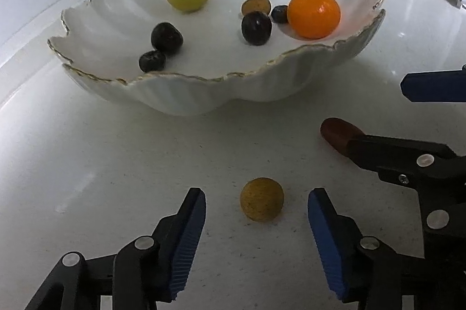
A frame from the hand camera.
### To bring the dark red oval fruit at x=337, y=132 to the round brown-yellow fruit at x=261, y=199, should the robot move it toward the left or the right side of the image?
Left

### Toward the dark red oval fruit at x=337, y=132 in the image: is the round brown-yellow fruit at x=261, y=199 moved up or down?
Up

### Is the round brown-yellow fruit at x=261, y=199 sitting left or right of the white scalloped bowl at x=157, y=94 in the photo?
Right

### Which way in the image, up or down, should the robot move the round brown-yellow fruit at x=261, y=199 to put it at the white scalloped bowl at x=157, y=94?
Up

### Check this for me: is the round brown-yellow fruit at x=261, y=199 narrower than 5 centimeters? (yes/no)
Yes

